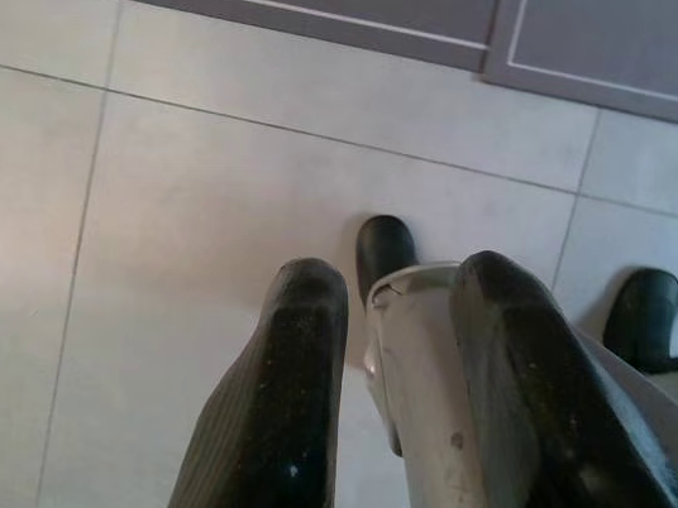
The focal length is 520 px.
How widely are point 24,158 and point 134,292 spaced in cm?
21.5

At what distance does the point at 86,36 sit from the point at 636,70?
659 millimetres

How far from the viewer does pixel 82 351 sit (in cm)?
67.4

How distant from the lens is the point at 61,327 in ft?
2.212

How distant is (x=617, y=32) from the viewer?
57.7 centimetres

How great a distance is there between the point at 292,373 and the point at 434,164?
1.871 feet

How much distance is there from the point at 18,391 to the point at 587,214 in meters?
0.756

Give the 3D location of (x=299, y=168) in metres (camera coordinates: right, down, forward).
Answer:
(-0.047, -0.103, 0.624)

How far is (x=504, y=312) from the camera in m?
0.073

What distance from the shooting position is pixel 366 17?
0.602 meters

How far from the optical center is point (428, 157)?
0.610m

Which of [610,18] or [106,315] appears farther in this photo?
[106,315]

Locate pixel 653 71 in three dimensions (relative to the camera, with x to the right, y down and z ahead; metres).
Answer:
(0.367, -0.214, 0.579)

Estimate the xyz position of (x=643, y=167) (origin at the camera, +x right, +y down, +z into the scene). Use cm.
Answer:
(36.1, -10.3, 59.0)

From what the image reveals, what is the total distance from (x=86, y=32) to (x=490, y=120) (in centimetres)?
49.9

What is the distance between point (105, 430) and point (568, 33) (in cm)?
75.5

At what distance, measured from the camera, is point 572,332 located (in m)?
0.070

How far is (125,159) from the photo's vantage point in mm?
643

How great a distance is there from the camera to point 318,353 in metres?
0.069
